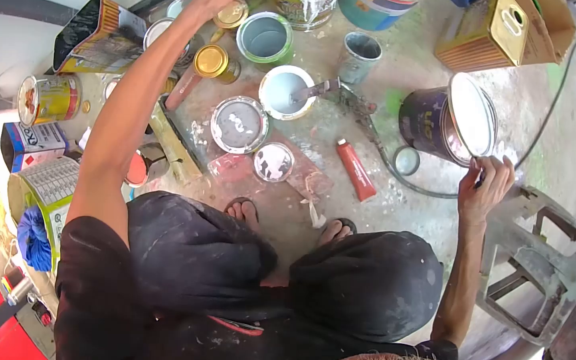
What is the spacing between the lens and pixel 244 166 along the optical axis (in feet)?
1.976

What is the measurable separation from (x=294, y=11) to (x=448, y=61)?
406mm

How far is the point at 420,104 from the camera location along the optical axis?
0.454 m

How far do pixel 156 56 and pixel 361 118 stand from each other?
1.391 feet

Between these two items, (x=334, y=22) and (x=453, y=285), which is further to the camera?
(x=334, y=22)

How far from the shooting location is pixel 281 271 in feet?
2.341

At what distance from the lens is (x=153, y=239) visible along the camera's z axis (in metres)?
0.199

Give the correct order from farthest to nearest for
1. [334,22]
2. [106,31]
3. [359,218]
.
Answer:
[359,218] > [334,22] > [106,31]

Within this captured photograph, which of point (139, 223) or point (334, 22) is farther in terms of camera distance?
point (334, 22)

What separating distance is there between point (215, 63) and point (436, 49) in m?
0.560

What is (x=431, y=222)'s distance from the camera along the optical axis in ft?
2.118

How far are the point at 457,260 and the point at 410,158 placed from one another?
0.305 metres

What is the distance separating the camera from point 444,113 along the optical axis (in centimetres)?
37.1

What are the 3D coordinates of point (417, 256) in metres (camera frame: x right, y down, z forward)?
(0.141, 0.084, 0.231)

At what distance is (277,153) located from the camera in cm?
59.0

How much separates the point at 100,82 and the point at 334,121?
71.0 centimetres

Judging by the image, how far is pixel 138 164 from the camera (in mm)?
507

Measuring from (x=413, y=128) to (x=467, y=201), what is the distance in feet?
0.748

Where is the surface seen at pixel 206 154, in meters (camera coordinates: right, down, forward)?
(-0.210, -0.066, 0.606)

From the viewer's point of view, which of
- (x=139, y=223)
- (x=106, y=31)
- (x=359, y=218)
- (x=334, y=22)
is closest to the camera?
(x=139, y=223)

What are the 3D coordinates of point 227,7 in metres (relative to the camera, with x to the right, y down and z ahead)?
(-0.116, -0.341, 0.389)

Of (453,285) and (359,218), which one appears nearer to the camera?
(453,285)

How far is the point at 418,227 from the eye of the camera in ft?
2.129
